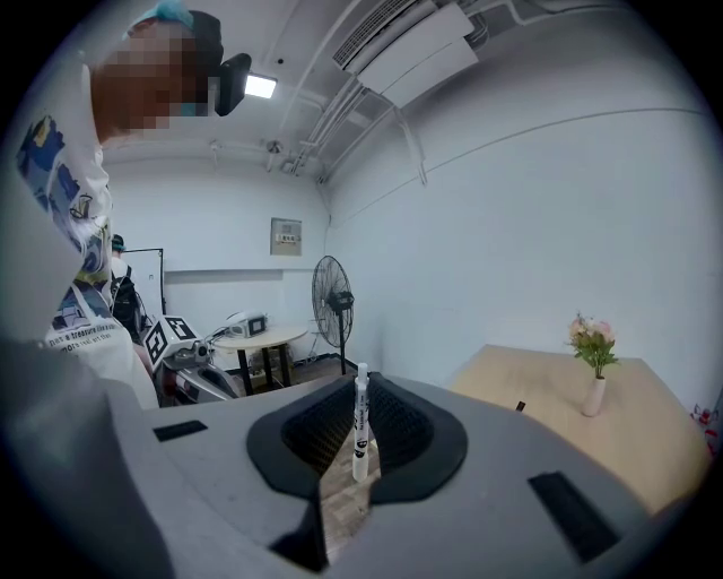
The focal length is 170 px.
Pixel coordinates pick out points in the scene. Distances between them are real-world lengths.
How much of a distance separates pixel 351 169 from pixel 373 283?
5.425 feet

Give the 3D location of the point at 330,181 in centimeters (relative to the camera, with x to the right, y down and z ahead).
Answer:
(-53.9, -179.0, 253.8)

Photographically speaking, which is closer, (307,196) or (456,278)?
(456,278)

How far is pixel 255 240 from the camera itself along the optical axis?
2.053 m

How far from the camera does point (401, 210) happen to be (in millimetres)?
1509

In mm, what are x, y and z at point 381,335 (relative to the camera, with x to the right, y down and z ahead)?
(201, 504, 1817)

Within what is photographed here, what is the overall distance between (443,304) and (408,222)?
2.576 feet

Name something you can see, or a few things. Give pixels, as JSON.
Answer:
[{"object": "pen", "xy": [359, 421]}]

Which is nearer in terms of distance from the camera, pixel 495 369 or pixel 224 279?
pixel 495 369

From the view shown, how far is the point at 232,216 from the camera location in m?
1.847

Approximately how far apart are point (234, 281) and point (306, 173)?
1986 millimetres

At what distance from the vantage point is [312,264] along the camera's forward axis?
2545 millimetres

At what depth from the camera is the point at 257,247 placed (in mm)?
2065

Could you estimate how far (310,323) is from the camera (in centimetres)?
252.6

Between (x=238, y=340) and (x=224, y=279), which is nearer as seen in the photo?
(x=238, y=340)

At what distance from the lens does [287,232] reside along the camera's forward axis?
2.308 meters

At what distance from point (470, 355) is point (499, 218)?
0.947m

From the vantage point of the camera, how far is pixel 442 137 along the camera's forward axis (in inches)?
42.19
